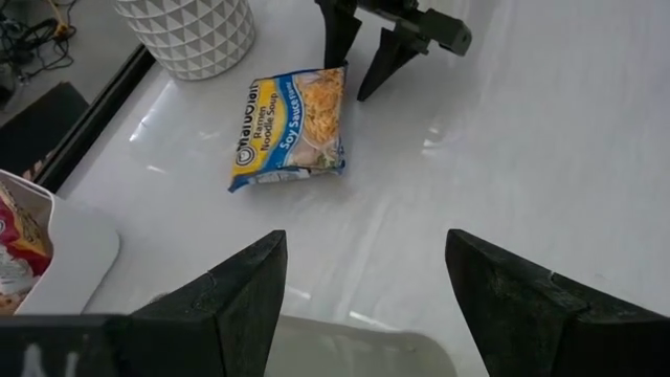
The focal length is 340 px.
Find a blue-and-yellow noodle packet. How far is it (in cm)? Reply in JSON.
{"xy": [289, 145], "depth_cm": 30.6}
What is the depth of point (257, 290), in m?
0.08
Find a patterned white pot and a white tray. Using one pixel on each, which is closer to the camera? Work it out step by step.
Patterned white pot: pixel (196, 32), depth: about 35.0 cm
White tray: pixel (82, 235), depth: about 28.0 cm
Depths: 28.0 < 35.0
Answer: white tray
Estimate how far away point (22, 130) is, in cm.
177.7
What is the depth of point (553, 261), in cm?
25.5
